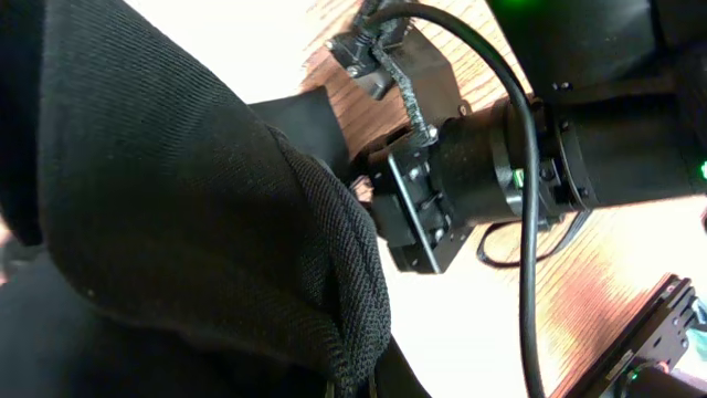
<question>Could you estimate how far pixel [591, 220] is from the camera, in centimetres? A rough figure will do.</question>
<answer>39 centimetres</answer>
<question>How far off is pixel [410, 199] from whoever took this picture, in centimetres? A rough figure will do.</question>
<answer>17 centimetres</answer>
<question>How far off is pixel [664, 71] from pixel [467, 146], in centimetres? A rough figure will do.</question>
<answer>7 centimetres</answer>
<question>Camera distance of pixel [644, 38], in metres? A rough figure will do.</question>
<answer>0.10 metres</answer>
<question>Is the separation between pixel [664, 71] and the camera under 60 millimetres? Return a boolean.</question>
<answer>false</answer>
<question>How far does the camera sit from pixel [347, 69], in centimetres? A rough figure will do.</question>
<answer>18 centimetres</answer>
